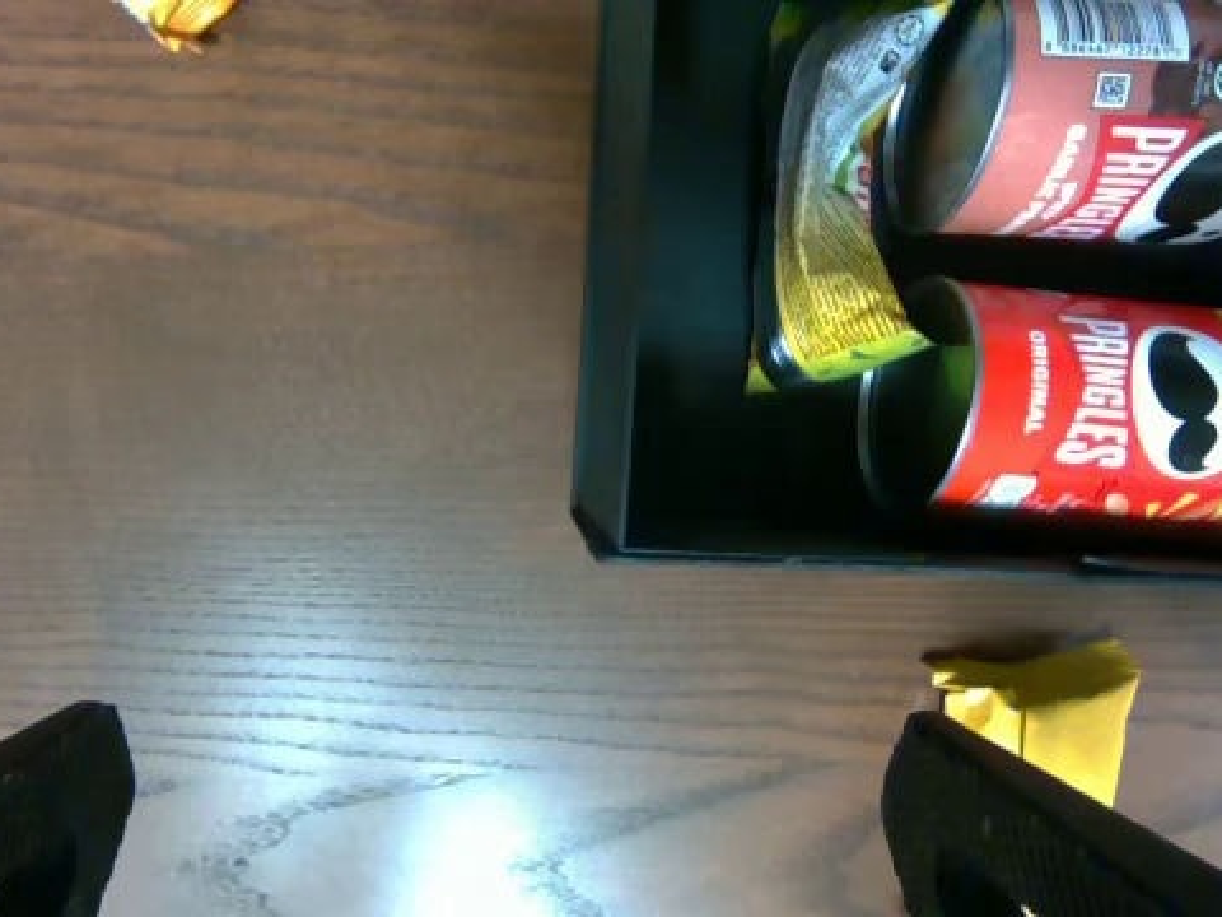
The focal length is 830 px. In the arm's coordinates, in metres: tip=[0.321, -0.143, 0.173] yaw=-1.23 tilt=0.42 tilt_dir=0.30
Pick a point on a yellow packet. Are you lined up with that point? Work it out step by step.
Yellow packet: at (1042, 704)
Where the gripper would land: (490, 539)
Error right in the picture: about 0.173 m
Error up in the picture: about -0.047 m
Picture right, in the arm's axes = (cos(yaw), sin(yaw)) = (cos(-1.23), sin(-1.23)) = (0.334, -0.942)
Picture up, in the arm's axes = (-sin(yaw), cos(yaw)) = (0.942, 0.334)
Move = error right * picture right + error up * picture up = 0.173 * (0.334, -0.942) + (-0.047) * (0.942, 0.334) = (0.014, -0.179) m
Target = tip + move = (0.321, -0.143) + (0.014, -0.179) = (0.335, -0.322) m
Distance to move = sqrt(0.014^2 + (-0.179)^2) = 0.180 m
Lined up (within 0.02 m)? 0.180 >= 0.02, so no
